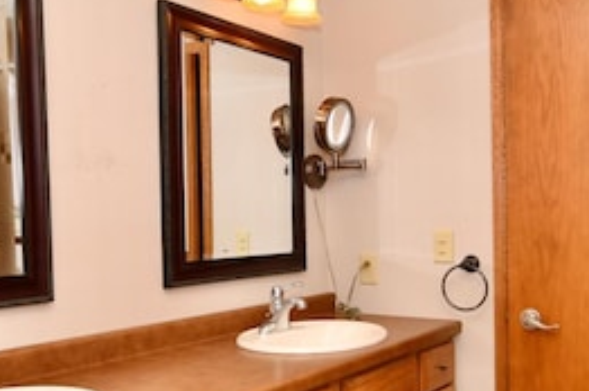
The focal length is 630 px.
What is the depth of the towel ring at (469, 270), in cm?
220.3
